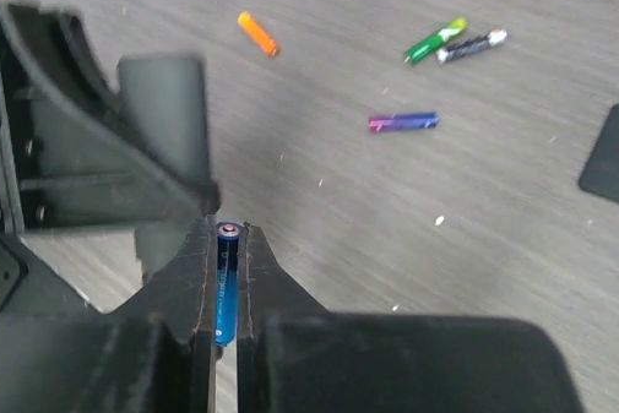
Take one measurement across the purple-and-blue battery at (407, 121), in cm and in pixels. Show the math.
True span ≈ 4.4 cm
Edges: (368, 125), (437, 119)
Span in the image = √((437 - 368)² + (125 - 119)²) = 69 px
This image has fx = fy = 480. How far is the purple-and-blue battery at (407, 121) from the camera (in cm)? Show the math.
Depth = focal length × true span / span in the image = 480 × 4.4 / 69 = 30.6 cm
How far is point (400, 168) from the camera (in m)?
0.319
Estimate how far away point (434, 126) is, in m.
0.312
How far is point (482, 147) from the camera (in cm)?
30.4
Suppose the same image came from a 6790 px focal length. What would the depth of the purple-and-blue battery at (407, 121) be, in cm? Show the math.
Depth = focal length × true span / span in the image = 6790 × 4.4 / 69 = 433.0 cm
